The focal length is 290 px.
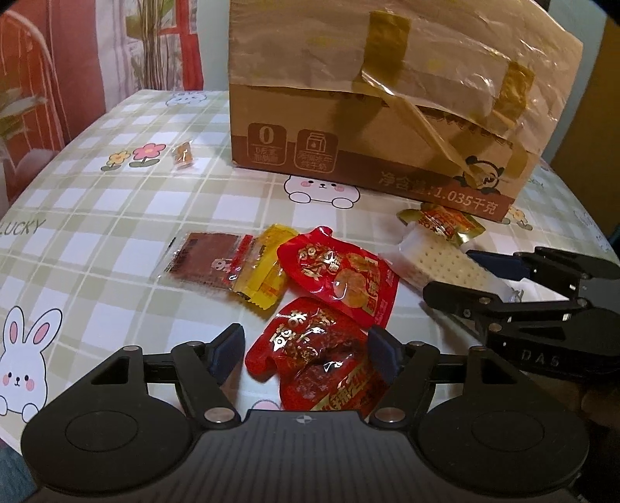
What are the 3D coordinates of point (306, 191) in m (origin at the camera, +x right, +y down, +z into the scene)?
(0.001, -0.063, 0.255)

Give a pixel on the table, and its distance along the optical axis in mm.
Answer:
(116, 217), 214 mm

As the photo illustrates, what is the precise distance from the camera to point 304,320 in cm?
16.4

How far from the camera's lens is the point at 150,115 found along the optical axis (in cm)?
35.2

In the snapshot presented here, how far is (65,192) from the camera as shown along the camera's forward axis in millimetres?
231

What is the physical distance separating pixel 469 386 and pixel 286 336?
10.7 cm

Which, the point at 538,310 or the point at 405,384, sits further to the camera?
the point at 538,310

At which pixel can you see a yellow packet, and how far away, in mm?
(267,271), 181 mm

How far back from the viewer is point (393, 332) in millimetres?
175

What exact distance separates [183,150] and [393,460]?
1.004ft

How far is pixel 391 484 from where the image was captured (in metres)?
0.039

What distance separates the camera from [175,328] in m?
0.161

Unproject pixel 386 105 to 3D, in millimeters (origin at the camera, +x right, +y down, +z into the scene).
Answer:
(63, -122, 196)

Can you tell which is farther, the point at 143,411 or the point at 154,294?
the point at 154,294

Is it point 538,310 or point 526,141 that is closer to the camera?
point 538,310

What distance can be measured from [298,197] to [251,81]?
4.27 inches

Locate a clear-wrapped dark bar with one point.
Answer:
(205, 263)

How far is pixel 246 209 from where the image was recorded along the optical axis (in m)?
0.232

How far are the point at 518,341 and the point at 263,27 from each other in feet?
0.818

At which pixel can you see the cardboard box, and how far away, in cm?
(388,97), 17.0 cm

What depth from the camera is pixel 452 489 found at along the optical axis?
3.5cm
